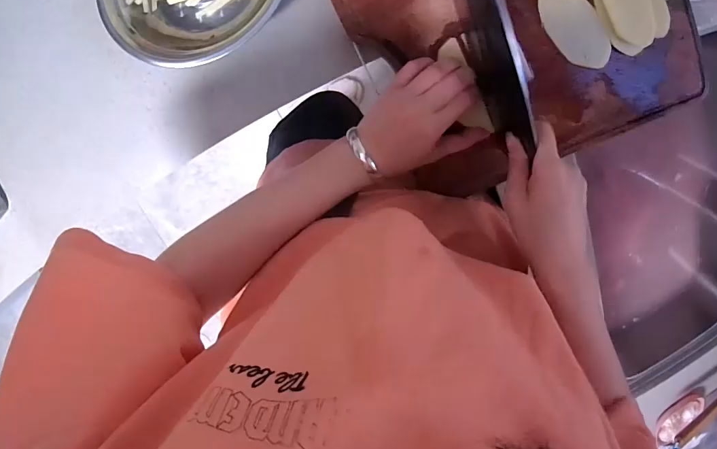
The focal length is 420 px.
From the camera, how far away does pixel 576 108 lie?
373mm

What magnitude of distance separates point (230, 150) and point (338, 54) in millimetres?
977

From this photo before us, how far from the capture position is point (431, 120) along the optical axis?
0.33 m

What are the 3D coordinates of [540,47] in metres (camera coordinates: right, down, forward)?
(0.174, -0.172, 0.349)

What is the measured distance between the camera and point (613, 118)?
1.239 ft

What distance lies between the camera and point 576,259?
29.0 cm

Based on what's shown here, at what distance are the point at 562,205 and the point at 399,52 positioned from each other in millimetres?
192

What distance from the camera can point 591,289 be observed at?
0.972 feet

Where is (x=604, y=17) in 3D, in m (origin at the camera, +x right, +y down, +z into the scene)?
(0.246, -0.211, 0.330)

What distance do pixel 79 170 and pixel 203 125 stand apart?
17.2 centimetres

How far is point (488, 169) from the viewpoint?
0.40 meters

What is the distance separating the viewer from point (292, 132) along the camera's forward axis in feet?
1.91

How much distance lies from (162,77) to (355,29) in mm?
202

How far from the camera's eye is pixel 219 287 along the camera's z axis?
319 mm

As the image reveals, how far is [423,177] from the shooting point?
0.39 metres

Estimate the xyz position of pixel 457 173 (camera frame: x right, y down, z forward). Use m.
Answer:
(0.096, -0.050, 0.396)
